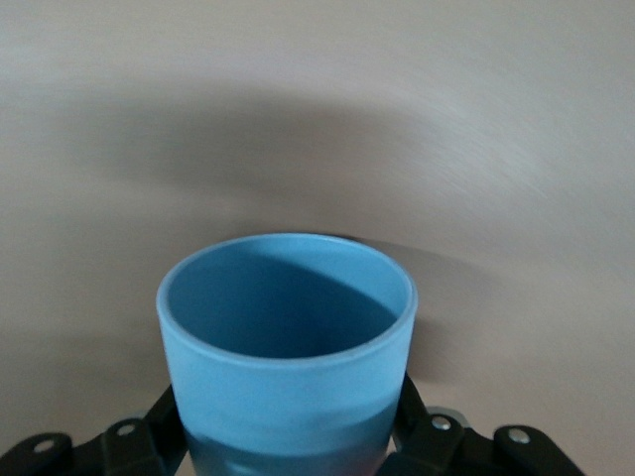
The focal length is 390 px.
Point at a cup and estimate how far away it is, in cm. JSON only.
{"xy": [288, 326], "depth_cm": 15.5}
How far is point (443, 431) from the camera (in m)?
0.105
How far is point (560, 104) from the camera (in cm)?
14.4
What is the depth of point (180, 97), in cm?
15.5
